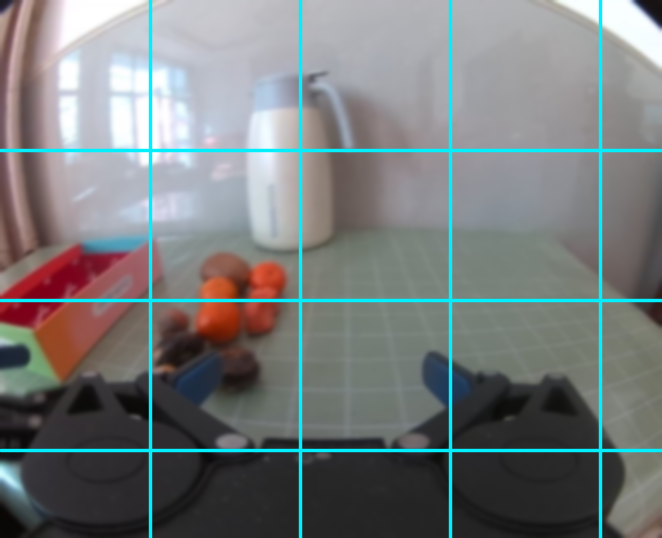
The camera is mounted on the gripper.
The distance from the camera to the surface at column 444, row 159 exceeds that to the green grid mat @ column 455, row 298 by 17.7 cm.
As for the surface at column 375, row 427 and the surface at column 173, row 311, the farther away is the surface at column 173, row 311.
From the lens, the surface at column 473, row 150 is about 47.6 cm away.
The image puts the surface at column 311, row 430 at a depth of 17.6 cm.
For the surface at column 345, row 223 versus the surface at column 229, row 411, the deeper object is the surface at column 345, row 223.
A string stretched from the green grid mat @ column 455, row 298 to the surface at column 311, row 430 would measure 21.6 cm.
